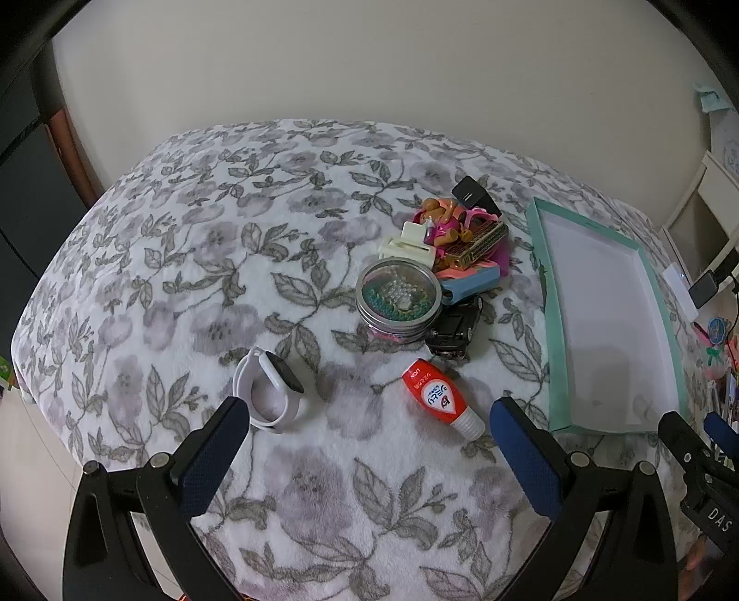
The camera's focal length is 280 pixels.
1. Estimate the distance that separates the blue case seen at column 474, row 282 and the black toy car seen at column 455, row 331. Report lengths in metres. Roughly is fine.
0.06
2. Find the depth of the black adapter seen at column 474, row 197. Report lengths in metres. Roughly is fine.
0.28
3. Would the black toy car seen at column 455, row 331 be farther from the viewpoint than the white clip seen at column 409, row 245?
no
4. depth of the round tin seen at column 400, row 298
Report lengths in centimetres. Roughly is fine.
23
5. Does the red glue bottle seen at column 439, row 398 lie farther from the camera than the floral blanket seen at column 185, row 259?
no
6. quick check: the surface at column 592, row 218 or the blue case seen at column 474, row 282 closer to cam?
blue case seen at column 474, row 282
